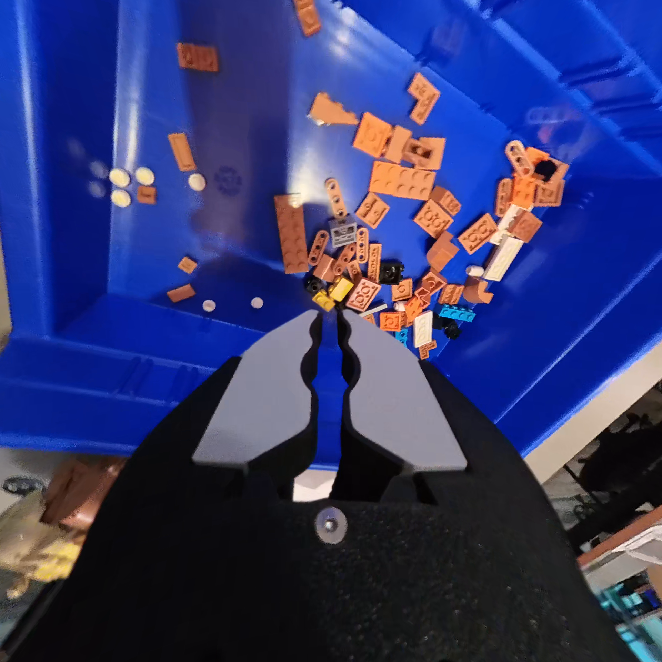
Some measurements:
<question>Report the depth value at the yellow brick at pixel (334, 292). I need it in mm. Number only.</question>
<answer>191</answer>
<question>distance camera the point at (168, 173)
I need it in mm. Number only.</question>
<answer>147</answer>
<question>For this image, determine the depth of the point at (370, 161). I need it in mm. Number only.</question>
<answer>162</answer>
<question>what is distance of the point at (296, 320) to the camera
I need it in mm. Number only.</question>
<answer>117</answer>
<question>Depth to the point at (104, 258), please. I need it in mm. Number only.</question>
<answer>158</answer>
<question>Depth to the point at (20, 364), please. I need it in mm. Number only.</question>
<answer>122</answer>
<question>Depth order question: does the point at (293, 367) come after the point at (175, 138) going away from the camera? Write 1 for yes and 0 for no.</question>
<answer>0</answer>
